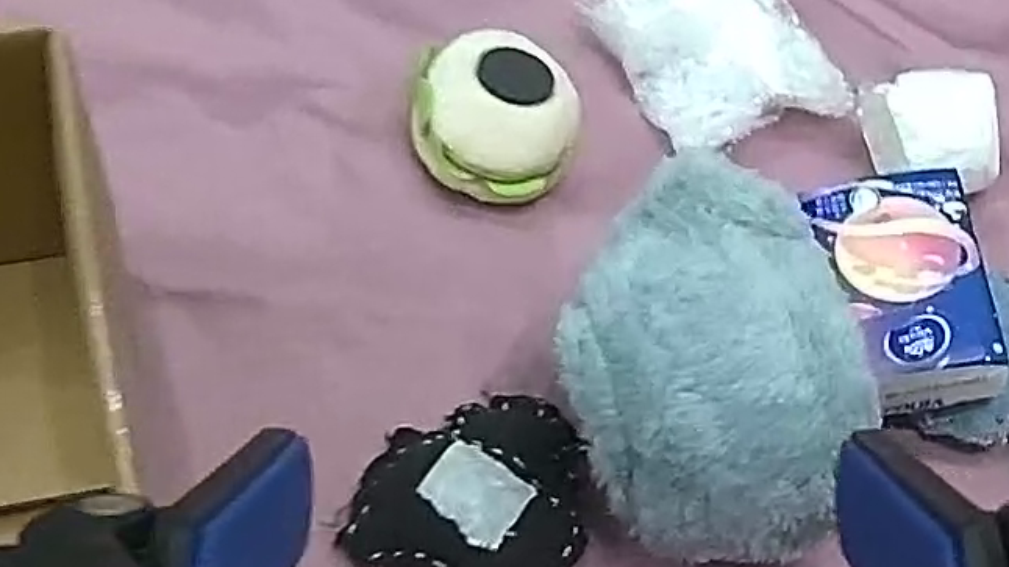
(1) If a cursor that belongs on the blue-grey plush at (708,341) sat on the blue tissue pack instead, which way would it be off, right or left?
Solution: Right
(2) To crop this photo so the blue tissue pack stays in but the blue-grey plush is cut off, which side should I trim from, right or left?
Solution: Left
